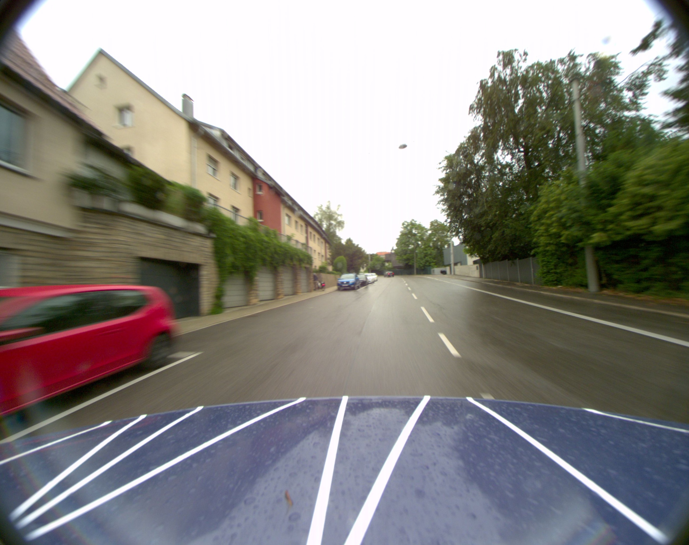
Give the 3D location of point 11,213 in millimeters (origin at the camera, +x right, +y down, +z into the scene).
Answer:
(-6743, -1245, 4877)

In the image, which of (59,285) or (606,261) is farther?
(606,261)

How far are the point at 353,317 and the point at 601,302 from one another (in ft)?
30.4

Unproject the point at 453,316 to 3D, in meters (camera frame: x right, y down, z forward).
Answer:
(3.74, 1.44, 8.40)

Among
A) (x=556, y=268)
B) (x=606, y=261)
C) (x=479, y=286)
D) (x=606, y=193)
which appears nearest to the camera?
(x=606, y=193)

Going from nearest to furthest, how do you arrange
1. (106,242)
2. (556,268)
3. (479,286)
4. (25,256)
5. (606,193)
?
(25,256)
(106,242)
(606,193)
(556,268)
(479,286)

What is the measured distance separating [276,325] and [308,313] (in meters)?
2.36

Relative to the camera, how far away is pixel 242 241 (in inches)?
442

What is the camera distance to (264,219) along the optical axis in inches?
870

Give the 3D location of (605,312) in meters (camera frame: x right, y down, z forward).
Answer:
(8.61, 1.22, 8.02)

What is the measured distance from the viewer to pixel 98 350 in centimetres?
322

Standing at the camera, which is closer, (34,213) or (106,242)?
(34,213)

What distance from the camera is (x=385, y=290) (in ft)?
65.7

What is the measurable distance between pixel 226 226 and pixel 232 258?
1.38 meters

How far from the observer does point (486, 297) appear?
1281 cm

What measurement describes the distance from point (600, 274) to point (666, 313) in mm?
4485

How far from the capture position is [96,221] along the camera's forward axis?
6.36 m

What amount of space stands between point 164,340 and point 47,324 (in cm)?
160

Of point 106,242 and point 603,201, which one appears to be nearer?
point 106,242

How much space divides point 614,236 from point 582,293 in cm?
347

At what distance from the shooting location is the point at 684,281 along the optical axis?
300 inches

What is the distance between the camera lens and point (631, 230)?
786cm

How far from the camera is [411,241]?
62.8 meters
